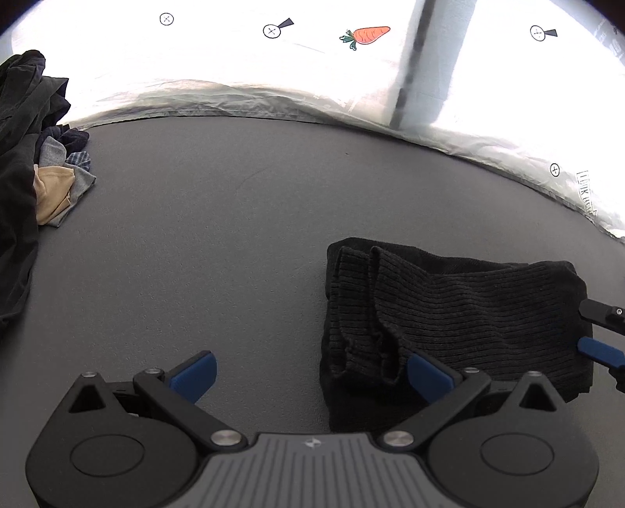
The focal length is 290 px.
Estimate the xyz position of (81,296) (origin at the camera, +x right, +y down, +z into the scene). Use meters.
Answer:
(-0.221, 0.009, 0.215)

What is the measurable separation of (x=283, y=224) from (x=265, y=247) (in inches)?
1.34

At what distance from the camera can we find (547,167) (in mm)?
410

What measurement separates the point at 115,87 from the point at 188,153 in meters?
0.303

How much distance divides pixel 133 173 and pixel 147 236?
0.138 meters

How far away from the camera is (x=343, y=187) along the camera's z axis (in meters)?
0.332

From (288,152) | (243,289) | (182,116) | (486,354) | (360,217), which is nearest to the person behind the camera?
(486,354)

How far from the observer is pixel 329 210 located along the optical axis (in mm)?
307

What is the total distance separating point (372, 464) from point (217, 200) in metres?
0.302

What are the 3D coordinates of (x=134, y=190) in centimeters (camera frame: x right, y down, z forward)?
(-22.0, -11.9, 29.9)

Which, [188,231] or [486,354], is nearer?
[486,354]

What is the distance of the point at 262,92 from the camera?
0.411 metres

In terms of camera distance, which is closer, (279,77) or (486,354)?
(486,354)

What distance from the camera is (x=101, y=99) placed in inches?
15.17

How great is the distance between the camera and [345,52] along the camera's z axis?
33.0cm

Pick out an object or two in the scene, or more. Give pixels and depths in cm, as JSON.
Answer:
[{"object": "grey table", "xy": [242, 219], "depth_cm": 28.6}, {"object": "black knit garment", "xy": [461, 313], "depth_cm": 19.6}]

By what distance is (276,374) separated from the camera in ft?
0.676

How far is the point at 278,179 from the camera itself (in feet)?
1.072
